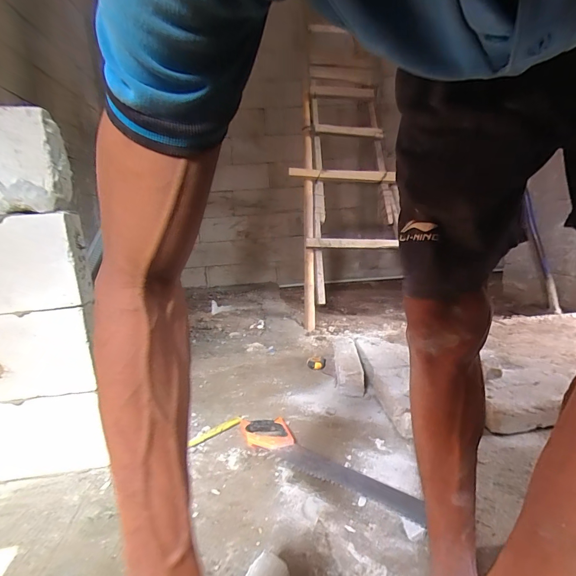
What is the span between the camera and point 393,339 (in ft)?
5.191

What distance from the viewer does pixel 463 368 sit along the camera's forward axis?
1.341ft

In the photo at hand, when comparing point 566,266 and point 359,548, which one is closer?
point 359,548

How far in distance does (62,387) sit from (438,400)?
864mm

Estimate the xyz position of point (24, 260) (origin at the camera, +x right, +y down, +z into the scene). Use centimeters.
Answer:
(-57.6, -6.0, 73.9)

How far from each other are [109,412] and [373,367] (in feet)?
3.299

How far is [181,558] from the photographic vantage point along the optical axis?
0.809 feet

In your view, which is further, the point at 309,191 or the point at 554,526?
the point at 309,191

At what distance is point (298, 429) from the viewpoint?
0.969m

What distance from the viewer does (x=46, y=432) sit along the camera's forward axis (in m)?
0.895

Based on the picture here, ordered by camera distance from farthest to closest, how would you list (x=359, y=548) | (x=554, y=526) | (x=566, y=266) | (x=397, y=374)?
(x=566, y=266) > (x=397, y=374) > (x=359, y=548) > (x=554, y=526)

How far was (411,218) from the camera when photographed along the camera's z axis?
384 mm

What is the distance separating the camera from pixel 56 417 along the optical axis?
0.877 meters

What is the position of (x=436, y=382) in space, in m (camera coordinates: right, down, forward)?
(0.181, 0.116, 0.413)

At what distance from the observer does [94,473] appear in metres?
0.838

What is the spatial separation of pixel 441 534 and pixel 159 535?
377mm

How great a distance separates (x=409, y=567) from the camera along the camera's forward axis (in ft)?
1.868

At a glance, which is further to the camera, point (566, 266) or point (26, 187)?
point (566, 266)

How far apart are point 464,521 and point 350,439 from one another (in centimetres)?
48.6

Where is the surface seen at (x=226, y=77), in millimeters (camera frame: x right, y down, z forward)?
(-38, -131, 211)

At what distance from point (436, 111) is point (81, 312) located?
0.784 meters

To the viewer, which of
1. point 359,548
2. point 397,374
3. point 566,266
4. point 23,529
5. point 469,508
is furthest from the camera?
point 566,266

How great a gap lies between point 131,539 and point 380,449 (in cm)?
75.1
